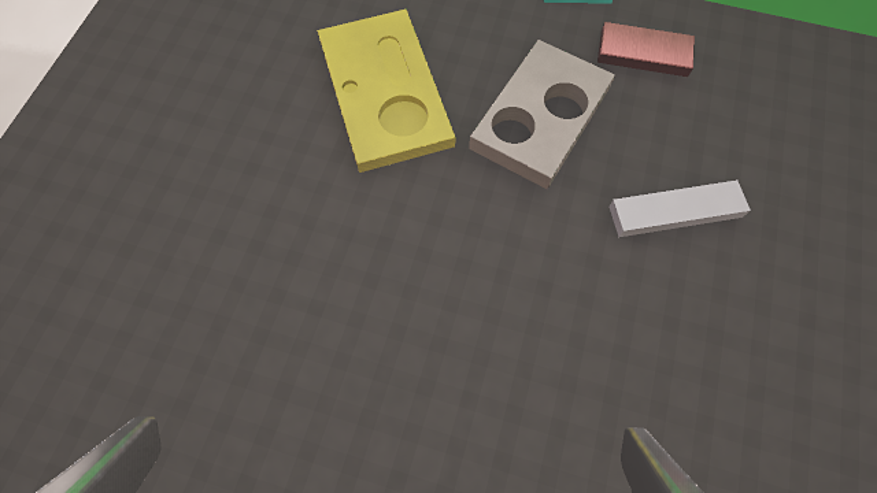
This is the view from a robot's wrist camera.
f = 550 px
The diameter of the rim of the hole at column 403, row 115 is 4 centimeters.
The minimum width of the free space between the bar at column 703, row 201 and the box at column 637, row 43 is 11 centimeters.
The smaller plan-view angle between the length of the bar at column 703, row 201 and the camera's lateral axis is 10°.
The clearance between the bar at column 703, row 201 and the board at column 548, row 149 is 5 centimeters.
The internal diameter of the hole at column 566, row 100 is 4 centimeters.
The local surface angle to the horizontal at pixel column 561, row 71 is 0°.
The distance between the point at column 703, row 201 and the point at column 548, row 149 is 12 centimeters.
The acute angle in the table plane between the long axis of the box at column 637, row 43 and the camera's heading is 77°.
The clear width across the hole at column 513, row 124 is 3 centimeters.
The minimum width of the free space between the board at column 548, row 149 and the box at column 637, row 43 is 2 centimeters.
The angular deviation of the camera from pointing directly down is 22°.
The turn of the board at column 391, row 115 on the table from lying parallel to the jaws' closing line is 71°.
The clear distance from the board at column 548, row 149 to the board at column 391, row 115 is 1 centimeter.
